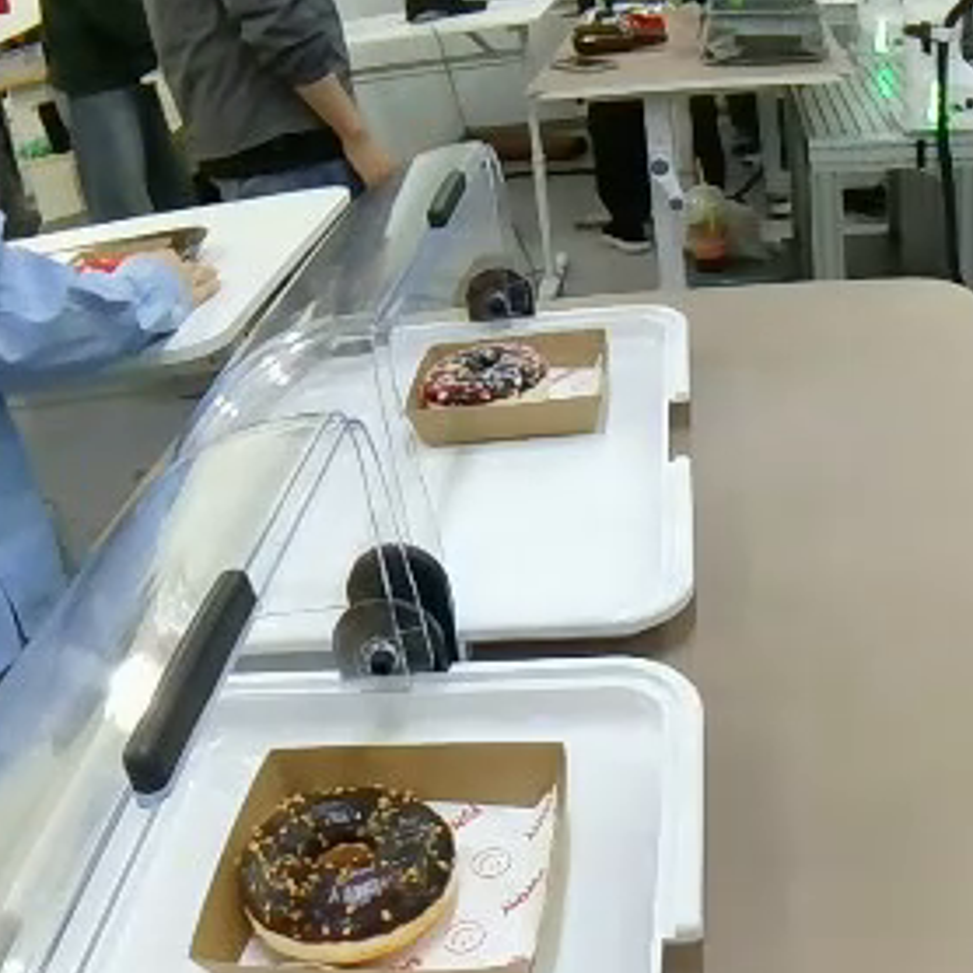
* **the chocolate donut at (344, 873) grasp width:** 9.0 cm.
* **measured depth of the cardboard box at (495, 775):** 57.1 cm.
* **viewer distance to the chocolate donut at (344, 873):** 51.9 cm.
